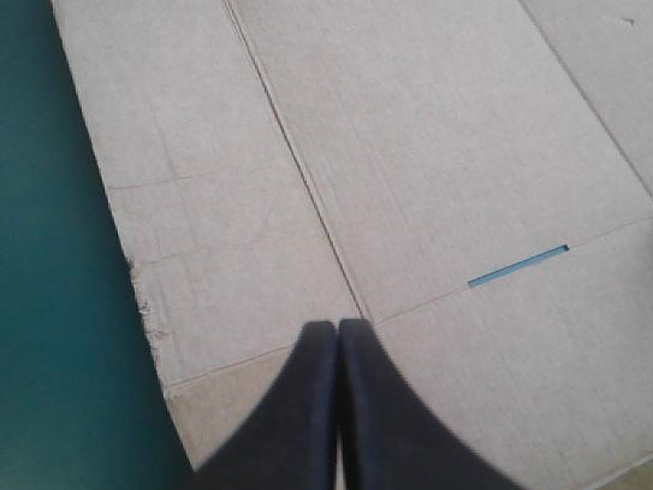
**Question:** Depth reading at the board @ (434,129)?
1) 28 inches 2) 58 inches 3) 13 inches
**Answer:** 3

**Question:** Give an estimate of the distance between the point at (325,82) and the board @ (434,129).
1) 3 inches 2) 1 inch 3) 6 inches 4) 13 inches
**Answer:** 1

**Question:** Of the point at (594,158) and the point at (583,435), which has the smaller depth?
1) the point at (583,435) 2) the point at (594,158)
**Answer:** 1

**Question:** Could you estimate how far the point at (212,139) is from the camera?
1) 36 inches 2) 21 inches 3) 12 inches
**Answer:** 3

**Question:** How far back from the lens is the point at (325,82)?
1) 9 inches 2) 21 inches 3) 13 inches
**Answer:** 3

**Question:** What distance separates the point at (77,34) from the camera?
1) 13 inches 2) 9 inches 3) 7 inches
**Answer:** 1

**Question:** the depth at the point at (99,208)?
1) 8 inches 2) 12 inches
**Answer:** 2

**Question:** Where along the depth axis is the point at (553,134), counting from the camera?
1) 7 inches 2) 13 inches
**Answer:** 2

